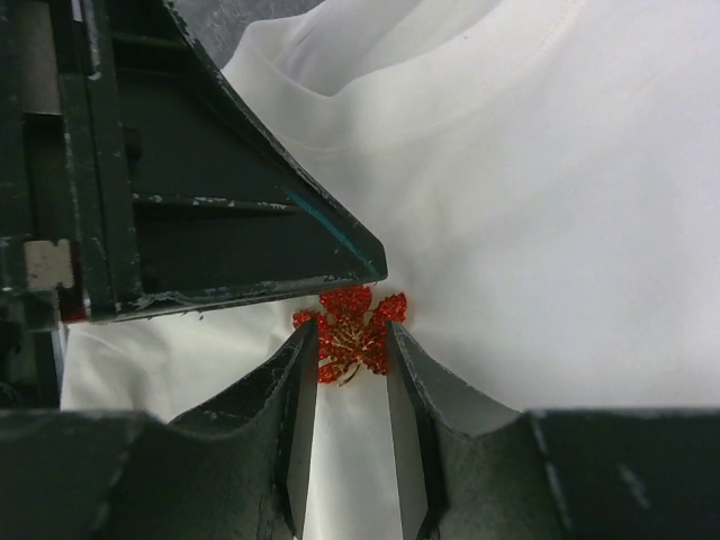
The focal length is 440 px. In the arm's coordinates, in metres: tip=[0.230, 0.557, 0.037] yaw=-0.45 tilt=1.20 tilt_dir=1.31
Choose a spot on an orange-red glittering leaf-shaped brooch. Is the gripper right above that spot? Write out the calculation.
Orange-red glittering leaf-shaped brooch: at (353, 338)
Going straight down, the gripper lands at: (372, 338)
Error right in the picture ≈ -0.008 m
Error up in the picture ≈ 0.001 m
Picture right, in the arm's axes = (cos(yaw), sin(yaw)) = (cos(-0.45), sin(-0.45)) = (0.900, -0.435)
Picture up, in the arm's axes = (-sin(yaw), cos(yaw)) = (0.435, 0.900)
Move = error right × picture right + error up × picture up = -0.008 × (0.900, -0.435) + 0.001 × (0.435, 0.900) = (-0.007, 0.004) m
New position = tip + move = (0.230, 0.557) + (-0.007, 0.004) = (0.223, 0.561) m
Distance to move = √((-0.007)² + 0.004²) = 0.008 m
Lined up (within 0.02 m)? 0.008 < 0.02, so yes
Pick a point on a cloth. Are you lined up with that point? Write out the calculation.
Cloth: at (523, 146)
Going straight down, the gripper lands at: (372, 338)
Error right in the picture ≈ 0.060 m
Error up in the picture ≈ 0.064 m
Picture right, in the arm's axes = (cos(yaw), sin(yaw)) = (cos(-0.45), sin(-0.45)) = (0.900, -0.435)
Picture up, in the arm's axes = (-sin(yaw), cos(yaw)) = (0.435, 0.900)
Move = error right × picture right + error up × picture up = 0.060 × (0.900, -0.435) + 0.064 × (0.435, 0.900) = (0.082, 0.032) m
New position = tip + move = (0.230, 0.557) + (0.082, 0.032) = (0.312, 0.589) m
Distance to move = √(0.082² + 0.032²) = 0.088 m
Lined up (within 0.02 m)? 0.088 ≥ 0.02, so no
